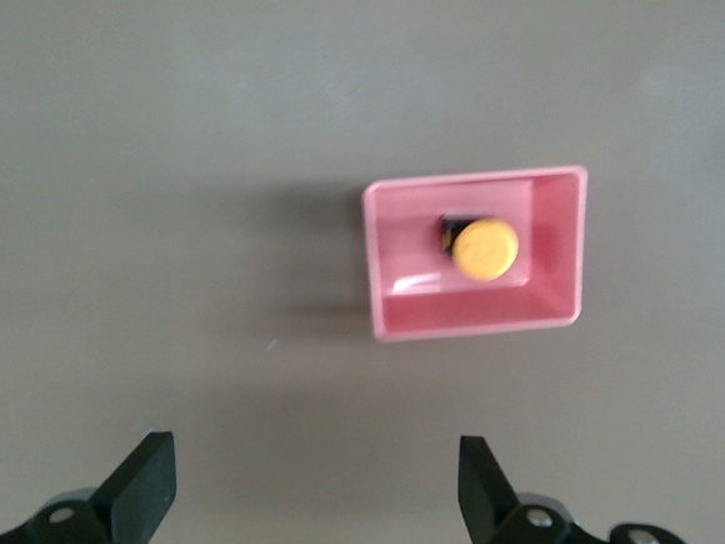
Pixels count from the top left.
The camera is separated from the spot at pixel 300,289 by 0.40m.
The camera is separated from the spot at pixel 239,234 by 0.38m.
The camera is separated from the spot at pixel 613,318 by 0.42m.
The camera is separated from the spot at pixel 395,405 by 0.43m.
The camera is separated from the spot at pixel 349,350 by 0.41m.
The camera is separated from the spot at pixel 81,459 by 0.43m.
